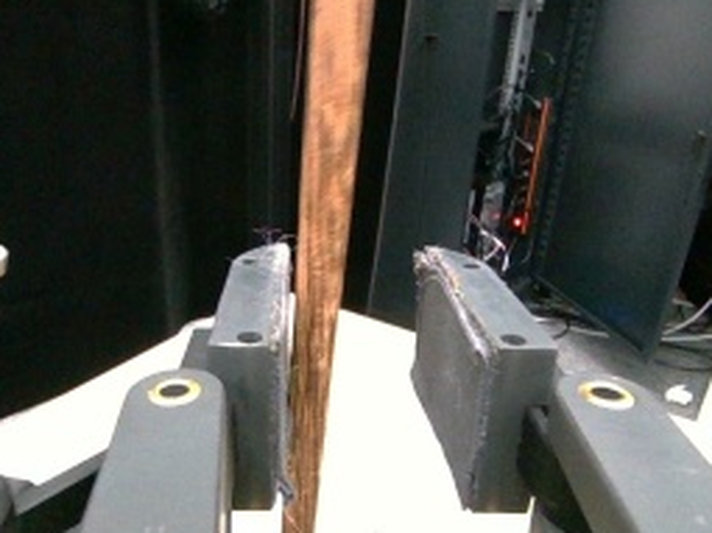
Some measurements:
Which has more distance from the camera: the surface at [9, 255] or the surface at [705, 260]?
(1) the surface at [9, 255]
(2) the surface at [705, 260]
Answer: 2
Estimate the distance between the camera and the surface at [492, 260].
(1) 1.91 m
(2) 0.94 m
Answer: 1
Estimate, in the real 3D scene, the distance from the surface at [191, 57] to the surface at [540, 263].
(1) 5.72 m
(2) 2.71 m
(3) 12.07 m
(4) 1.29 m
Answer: 4
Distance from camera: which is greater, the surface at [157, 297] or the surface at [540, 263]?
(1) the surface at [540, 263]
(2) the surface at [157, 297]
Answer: 1
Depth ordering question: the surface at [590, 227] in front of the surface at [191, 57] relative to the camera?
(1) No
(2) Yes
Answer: 1
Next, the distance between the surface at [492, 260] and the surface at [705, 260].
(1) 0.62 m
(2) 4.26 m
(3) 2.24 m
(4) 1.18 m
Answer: 1
